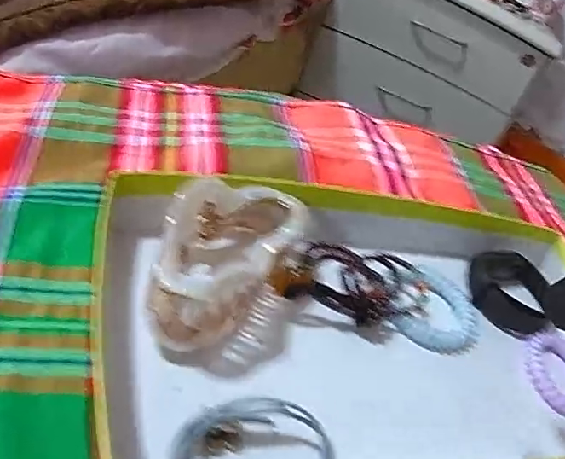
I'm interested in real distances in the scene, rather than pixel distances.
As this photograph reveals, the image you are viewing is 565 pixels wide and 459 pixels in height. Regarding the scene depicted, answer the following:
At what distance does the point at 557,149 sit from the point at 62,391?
4.094 feet

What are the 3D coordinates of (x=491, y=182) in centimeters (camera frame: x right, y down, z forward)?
(16.7, -4.5, 40.5)

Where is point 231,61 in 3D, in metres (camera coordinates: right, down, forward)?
(-0.077, -0.255, 0.758)

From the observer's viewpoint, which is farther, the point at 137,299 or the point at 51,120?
the point at 51,120

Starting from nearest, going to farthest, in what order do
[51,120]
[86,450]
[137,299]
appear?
[86,450]
[137,299]
[51,120]

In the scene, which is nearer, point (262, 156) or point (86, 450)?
point (86, 450)

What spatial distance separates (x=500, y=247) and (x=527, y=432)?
128mm

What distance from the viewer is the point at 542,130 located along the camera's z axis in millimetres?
1179

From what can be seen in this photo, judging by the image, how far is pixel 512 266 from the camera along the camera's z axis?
301mm

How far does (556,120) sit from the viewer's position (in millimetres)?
1176

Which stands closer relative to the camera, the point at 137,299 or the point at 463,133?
the point at 137,299

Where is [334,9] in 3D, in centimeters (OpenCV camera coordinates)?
(8.6, -40.3, 89.1)

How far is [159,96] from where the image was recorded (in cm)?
35.3

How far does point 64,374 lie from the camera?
0.593ft

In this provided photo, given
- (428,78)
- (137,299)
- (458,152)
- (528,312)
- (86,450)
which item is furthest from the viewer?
(428,78)

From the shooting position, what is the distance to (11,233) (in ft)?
0.738

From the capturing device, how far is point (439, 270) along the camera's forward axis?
0.963ft

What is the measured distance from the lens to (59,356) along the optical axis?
186 mm

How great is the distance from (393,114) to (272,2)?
1.057ft

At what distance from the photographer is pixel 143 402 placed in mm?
179

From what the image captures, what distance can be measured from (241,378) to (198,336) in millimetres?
24

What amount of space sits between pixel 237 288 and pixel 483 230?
181mm

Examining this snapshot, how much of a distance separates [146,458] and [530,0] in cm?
108.2
